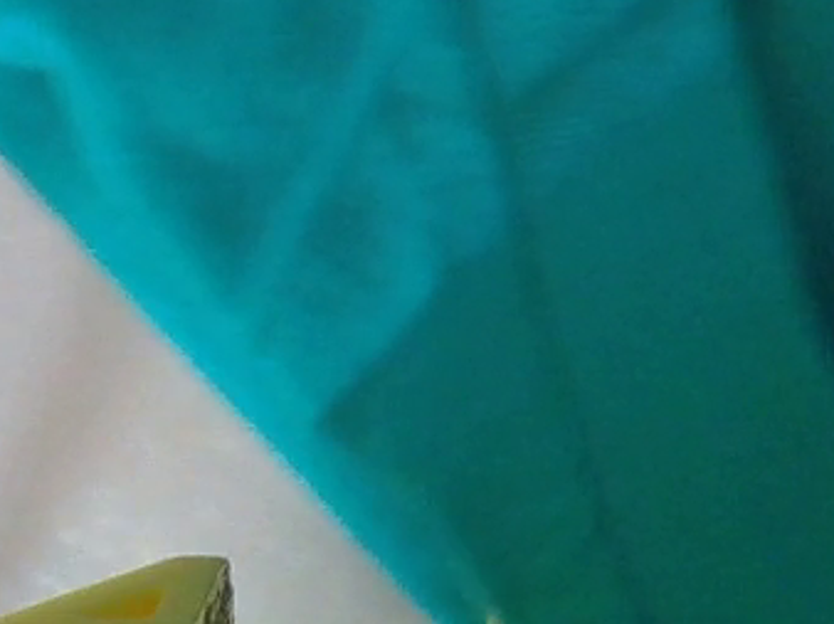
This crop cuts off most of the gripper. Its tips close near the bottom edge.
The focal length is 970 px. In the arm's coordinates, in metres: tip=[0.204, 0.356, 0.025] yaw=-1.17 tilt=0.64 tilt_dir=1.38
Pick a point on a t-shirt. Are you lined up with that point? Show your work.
T-shirt: at (598, 112)
Spot straight below the gripper: (401, 574)
Gap right in the image ~ 0.021 m
Gap up in the image ~ 0.047 m
Image right, in the arm's axes = (cos(yaw), sin(yaw)) = (cos(-1.17), sin(-1.17)) = (0.390, -0.921)
Image up, in the arm's axes = (-sin(yaw), cos(yaw)) = (0.921, 0.390)
Move = gap right * image right + gap up * image up = 0.021 * (0.390, -0.921) + 0.047 * (0.921, 0.390) = (0.051, -0.001) m
Target = tip + move = (0.204, 0.356) + (0.051, -0.001) = (0.255, 0.355) m
Distance to move = sqrt(0.051**2 + (-0.001)**2) = 0.051 m
Lined up (within 0.02 m)? 0.051 >= 0.02, so no
